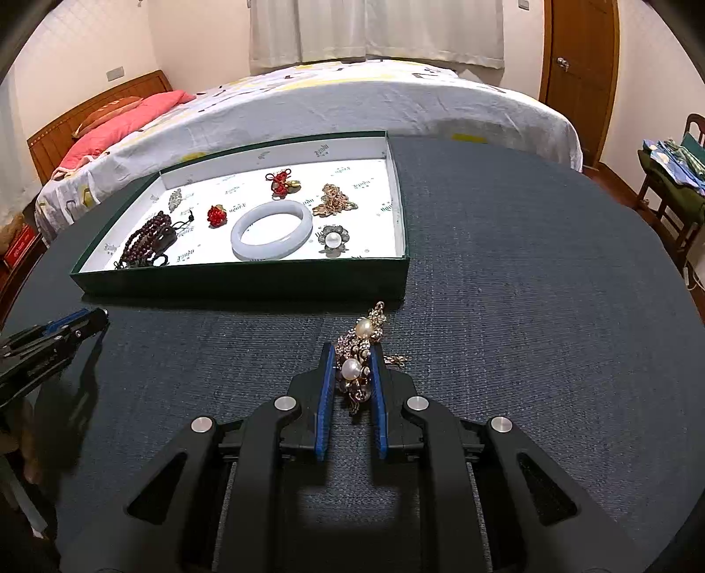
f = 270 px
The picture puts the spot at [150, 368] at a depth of 13.8 cm.
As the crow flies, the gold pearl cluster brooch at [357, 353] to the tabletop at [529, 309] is 11.7 cm.
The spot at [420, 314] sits 15.5 cm from the camera.
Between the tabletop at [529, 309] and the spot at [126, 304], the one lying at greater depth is the spot at [126, 304].
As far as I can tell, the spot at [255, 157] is 29.3 cm from the camera.
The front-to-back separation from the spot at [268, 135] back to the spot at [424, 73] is 18.6 cm.
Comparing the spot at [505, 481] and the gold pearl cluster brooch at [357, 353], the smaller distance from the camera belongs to the spot at [505, 481].
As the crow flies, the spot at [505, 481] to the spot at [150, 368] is 19.5 cm.
